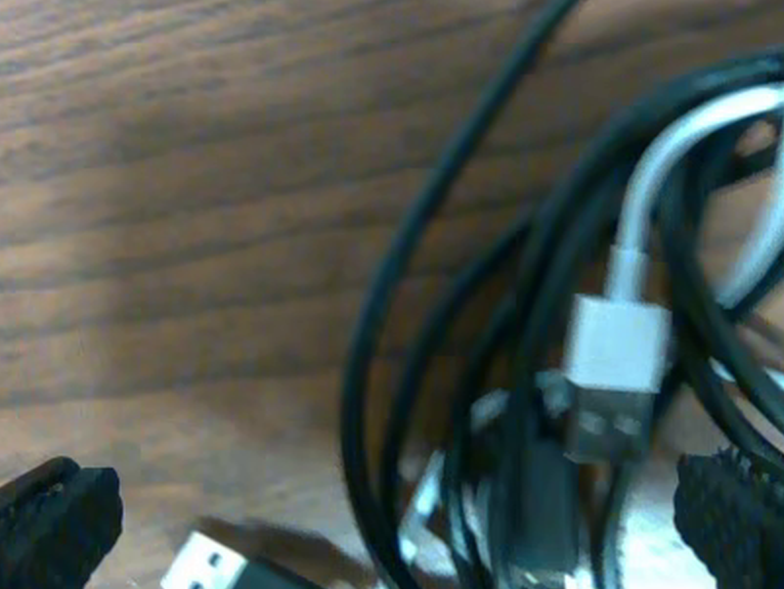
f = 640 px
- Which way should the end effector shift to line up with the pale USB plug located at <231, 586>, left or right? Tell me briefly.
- Left, judging by the image.
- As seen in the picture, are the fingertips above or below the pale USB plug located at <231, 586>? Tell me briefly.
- The fingertips appear above the pale USB plug located at <231, 586> in the picture.
